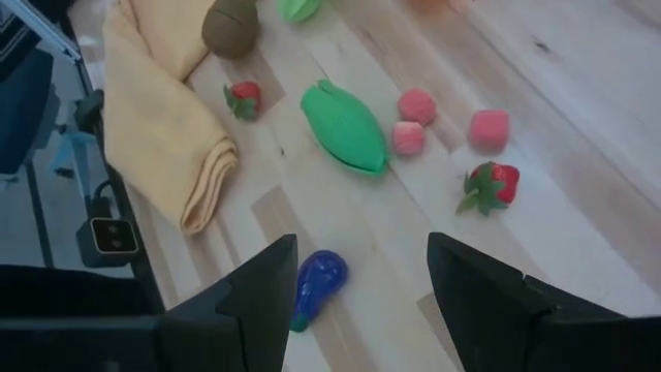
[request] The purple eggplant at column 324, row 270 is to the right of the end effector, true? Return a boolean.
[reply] False
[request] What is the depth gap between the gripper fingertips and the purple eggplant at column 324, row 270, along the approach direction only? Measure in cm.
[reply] 12.9
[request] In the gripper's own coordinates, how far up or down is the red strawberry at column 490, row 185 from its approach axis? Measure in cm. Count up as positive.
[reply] -2.2
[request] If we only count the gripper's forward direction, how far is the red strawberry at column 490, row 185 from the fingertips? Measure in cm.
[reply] 11.7
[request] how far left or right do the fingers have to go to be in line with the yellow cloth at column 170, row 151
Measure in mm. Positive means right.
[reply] -185
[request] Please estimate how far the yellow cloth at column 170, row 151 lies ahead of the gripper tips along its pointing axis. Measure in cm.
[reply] 25.6
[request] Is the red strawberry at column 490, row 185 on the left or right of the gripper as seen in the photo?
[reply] right
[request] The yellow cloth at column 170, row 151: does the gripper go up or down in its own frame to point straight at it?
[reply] down
